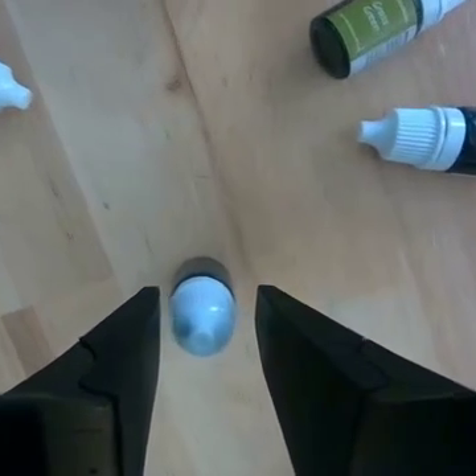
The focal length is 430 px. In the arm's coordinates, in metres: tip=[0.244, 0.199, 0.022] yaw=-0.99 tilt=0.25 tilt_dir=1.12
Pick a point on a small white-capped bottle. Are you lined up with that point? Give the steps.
Small white-capped bottle: at (202, 306)
Where the gripper would land: (216, 309)
Error right in the picture ≈ -0.003 m
Error up in the picture ≈ 0.002 m
Picture right, in the arm's axes = (cos(yaw), sin(yaw)) = (cos(-0.99), sin(-0.99)) = (0.549, -0.836)
Picture up, in the arm's axes = (-sin(yaw), cos(yaw)) = (0.836, 0.549)
Move = error right × picture right + error up × picture up = -0.003 × (0.549, -0.836) + 0.002 × (0.836, 0.549) = (0.000, 0.004) m
Goal = tip + move = (0.244, 0.199) + (0.000, 0.004) = (0.244, 0.203) m
Length of the move = √(0.000² + 0.004²) = 0.004 m
Lined up (within 0.02 m)? 0.004 < 0.02, so yes
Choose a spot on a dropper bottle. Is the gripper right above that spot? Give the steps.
Dropper bottle: at (471, 140)
Where the gripper would land: (216, 309)
Error right in the picture ≈ 0.066 m
Error up in the picture ≈ 0.043 m
Picture right, in the arm's axes = (cos(yaw), sin(yaw)) = (cos(-0.99), sin(-0.99)) = (0.549, -0.836)
Picture up, in the arm's axes = (-sin(yaw), cos(yaw)) = (0.836, 0.549)
Move = error right × picture right + error up × picture up = 0.066 × (0.549, -0.836) + 0.043 × (0.836, 0.549) = (0.072, -0.032) m
Goal = tip + move = (0.244, 0.199) + (0.072, -0.032) = (0.316, 0.167) m
Length of the move = √(0.072² + (-0.032)²) = 0.079 m
Lined up (within 0.02 m)? 0.079 ≥ 0.02, so no
